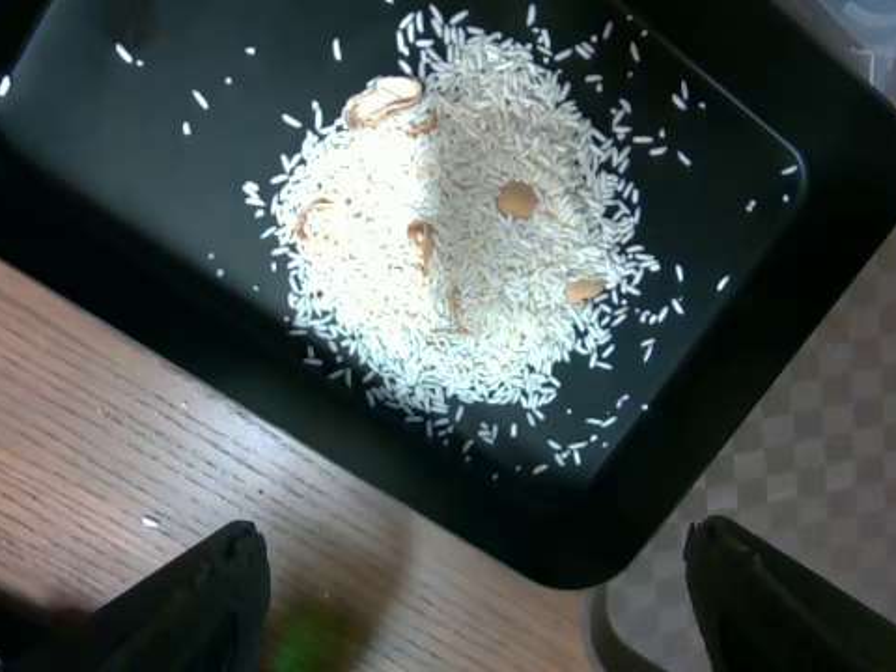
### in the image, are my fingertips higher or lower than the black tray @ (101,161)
lower

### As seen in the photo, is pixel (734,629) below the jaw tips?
yes

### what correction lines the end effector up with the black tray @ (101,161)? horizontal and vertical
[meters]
0.126 meters left, 0.036 meters up

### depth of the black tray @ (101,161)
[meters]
0.204 meters

